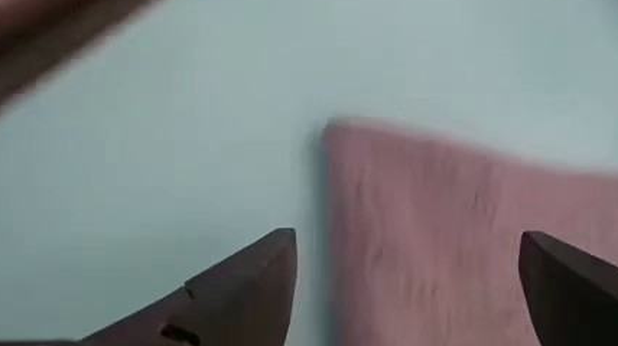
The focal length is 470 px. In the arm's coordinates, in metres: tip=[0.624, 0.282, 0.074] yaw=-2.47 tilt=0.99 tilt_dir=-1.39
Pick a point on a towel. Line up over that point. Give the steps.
Towel: pixel (461, 306)
Where the gripper would land: (319, 283)
Error right in the picture: about 0.059 m
Error up in the picture: about 0.000 m
Picture right, in the arm's axes = (cos(yaw), sin(yaw)) = (cos(-2.47), sin(-2.47)) = (-0.783, -0.622)
Picture up, in the arm's axes = (-sin(yaw), cos(yaw)) = (0.622, -0.783)
Move = error right * picture right + error up * picture up = 0.059 * (-0.783, -0.622) + 0.000 * (0.622, -0.783) = (-0.046, -0.037) m
New position = tip + move = (0.624, 0.282) + (-0.046, -0.037) = (0.578, 0.245) m
Length of the move = sqrt((-0.046)^2 + (-0.037)^2) = 0.059 m
Already lined up (within 0.02 m)? 0.059 >= 0.02, so no
